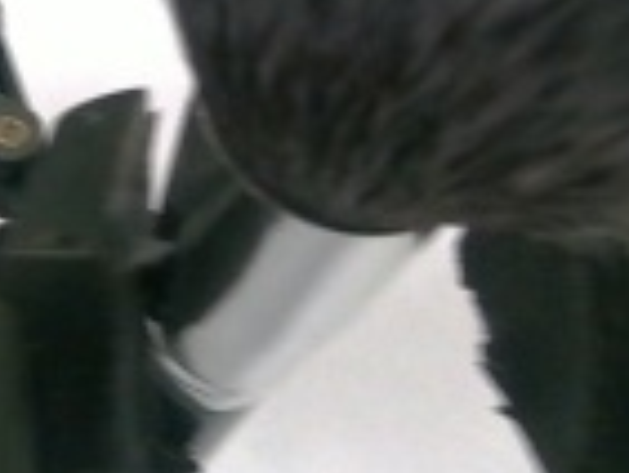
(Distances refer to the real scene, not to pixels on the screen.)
(1) Say how far the spot at pixel <287, 426> is from the spot at pixel <296, 457>.
Solution: 1.0 cm.
(2) What is the direct line distance between the spot at pixel <149, 372> and the spot at pixel <86, 314>?
Solution: 1.1 cm.
(3) Where along the depth axis is the spot at pixel <86, 314>, counting from the camera?
Solution: 9.6 cm.
